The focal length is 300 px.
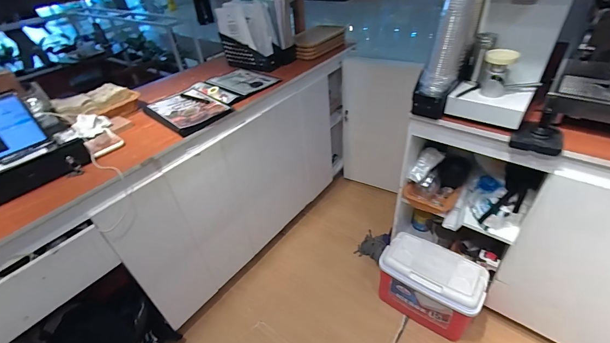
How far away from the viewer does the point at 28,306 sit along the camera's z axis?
843mm

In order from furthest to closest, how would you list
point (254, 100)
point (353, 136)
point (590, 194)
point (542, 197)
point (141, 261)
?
point (353, 136)
point (254, 100)
point (141, 261)
point (542, 197)
point (590, 194)

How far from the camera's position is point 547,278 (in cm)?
112.2

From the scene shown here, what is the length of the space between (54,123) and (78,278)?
1.769 ft

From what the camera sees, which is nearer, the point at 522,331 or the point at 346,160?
the point at 522,331

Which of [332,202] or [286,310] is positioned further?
[332,202]

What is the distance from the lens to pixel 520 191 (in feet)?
3.720

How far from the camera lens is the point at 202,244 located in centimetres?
138.1

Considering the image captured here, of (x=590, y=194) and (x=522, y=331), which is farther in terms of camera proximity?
(x=522, y=331)

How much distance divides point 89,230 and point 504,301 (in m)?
1.550

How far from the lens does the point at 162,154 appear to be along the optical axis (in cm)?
104.2

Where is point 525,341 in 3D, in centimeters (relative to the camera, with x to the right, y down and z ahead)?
(96.4, 74.3, 134.6)

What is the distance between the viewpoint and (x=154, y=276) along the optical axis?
1.206 meters

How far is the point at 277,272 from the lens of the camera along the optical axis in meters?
1.684

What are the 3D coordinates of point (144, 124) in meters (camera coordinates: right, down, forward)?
(-0.631, -0.184, 1.179)

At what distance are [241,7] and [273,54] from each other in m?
0.256

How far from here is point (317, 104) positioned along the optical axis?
1.674m

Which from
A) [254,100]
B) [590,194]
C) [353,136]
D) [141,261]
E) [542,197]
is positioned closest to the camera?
[590,194]

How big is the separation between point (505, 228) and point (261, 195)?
1.090 metres

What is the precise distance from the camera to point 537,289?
115.9cm

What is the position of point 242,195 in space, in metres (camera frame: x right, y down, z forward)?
(-0.309, 0.116, 1.476)

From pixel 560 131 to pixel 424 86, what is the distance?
40.5 centimetres

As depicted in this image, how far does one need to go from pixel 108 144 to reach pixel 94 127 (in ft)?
0.389
